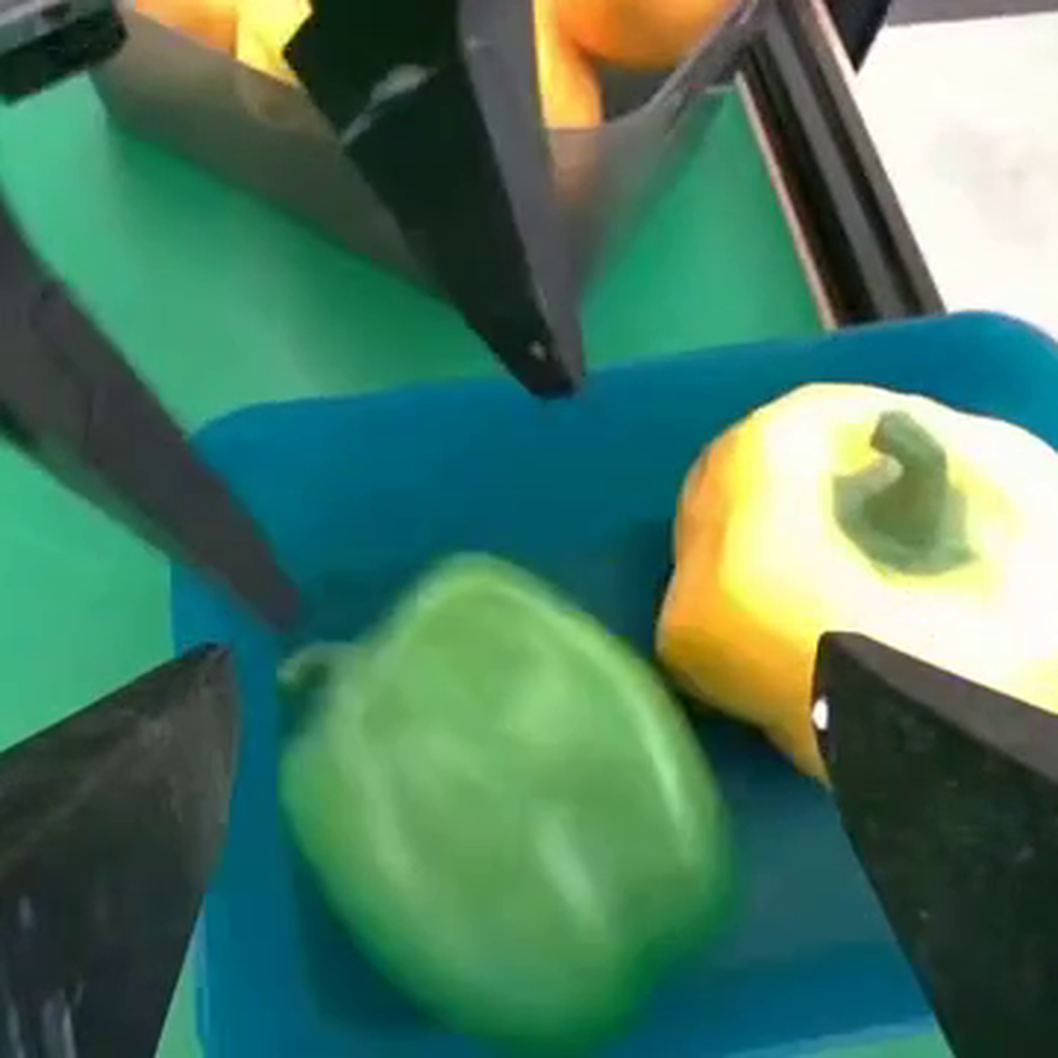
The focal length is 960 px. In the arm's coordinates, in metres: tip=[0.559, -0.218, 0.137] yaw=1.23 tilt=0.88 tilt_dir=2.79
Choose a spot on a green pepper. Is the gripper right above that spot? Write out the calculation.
Green pepper: pixel (498, 792)
Where the gripper would land: (477, 788)
Error right in the image: about 0.002 m
Error up in the image: about 0.000 m
Image right, in the arm's axes = (cos(yaw), sin(yaw)) = (cos(1.23), sin(1.23)) = (0.334, 0.942)
Image up, in the arm's axes = (-sin(yaw), cos(yaw)) = (-0.942, 0.334)
Move = error right * image right + error up * image up = 0.002 * (0.334, 0.942) + 0.000 * (-0.942, 0.334) = (0.001, 0.002) m
Goal = tip + move = (0.559, -0.218) + (0.001, 0.002) = (0.560, -0.216) m
Length of the move = sqrt(0.001^2 + 0.002^2) = 0.002 m
Lined up (within 0.02 m)? 0.002 < 0.02, so yes
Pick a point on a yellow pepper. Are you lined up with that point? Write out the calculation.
Yellow pepper: pixel (883, 515)
Where the gripper would land: (477, 788)
Error right in the image: about 0.068 m
Error up in the image: about 0.043 m
Image right, in the arm's axes = (cos(yaw), sin(yaw)) = (cos(1.23), sin(1.23)) = (0.334, 0.942)
Image up, in the arm's axes = (-sin(yaw), cos(yaw)) = (-0.942, 0.334)
Move = error right * image right + error up * image up = 0.068 * (0.334, 0.942) + 0.043 * (-0.942, 0.334) = (-0.018, 0.078) m
Goal = tip + move = (0.559, -0.218) + (-0.018, 0.078) = (0.541, -0.140) m
Length of the move = sqrt((-0.018)^2 + 0.078^2) = 0.080 m
Lined up (within 0.02 m)? 0.080 >= 0.02, so no
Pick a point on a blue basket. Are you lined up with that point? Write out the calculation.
Blue basket: pixel (395, 480)
Where the gripper would land: (477, 788)
Error right in the image: about -0.014 m
Error up in the image: about 0.076 m
Image right, in the arm's axes = (cos(yaw), sin(yaw)) = (cos(1.23), sin(1.23)) = (0.334, 0.942)
Image up, in the arm's axes = (-sin(yaw), cos(yaw)) = (-0.942, 0.334)
Move = error right * image right + error up * image up = -0.014 * (0.334, 0.942) + 0.076 * (-0.942, 0.334) = (-0.076, 0.012) m
Goal = tip + move = (0.559, -0.218) + (-0.076, 0.012) = (0.483, -0.206) m
Length of the move = sqrt((-0.076)^2 + 0.012^2) = 0.077 m
Lined up (within 0.02 m)? 0.077 >= 0.02, so no
